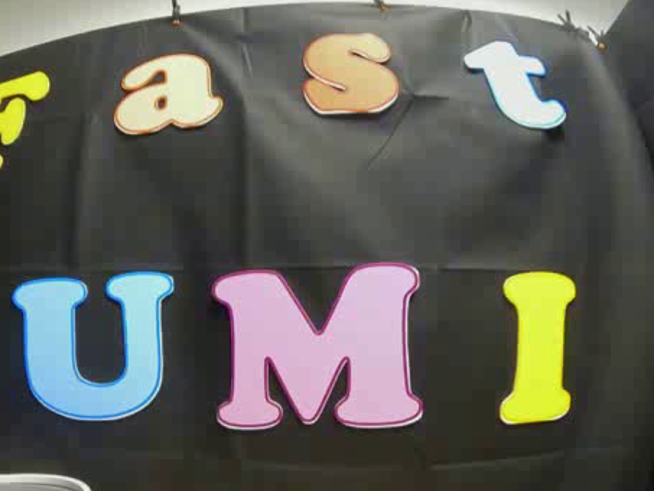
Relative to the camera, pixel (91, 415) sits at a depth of 68.7 centimeters.
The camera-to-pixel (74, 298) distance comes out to 73.8 centimeters.
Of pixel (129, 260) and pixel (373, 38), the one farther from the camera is pixel (373, 38).
